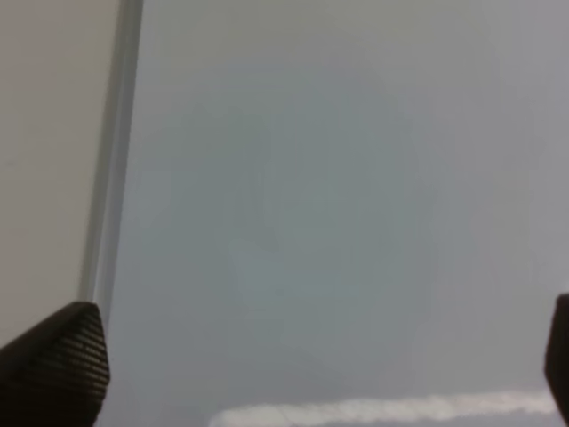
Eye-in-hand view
Depth of pixel (194, 284) from the viewer?
=> 39.0 centimetres.
Give me the direct distance from pixel (377, 102) to pixel (492, 296).
=> 18.5 centimetres.
What's the distance between pixel (194, 284) and pixel (148, 337)?
=> 4.8 centimetres.
Does the camera see pixel (377, 102) at a greater distance than pixel (148, 399)? Write 1 for yes and 0 for no.
=> 1
Determine whether pixel (492, 296) is positioned farther from the camera than pixel (106, 70). Write 1 for yes and 0 for no.
=> 0
Distance, pixel (106, 70) to pixel (148, 399)?
=> 28.4 centimetres.
In this picture, how far from the camera is pixel (36, 229)?
=> 40.0 centimetres.
Has pixel (148, 337) got more than 74 centimetres of space between it and the camera? Write 1 for yes and 0 for no.
=> 0
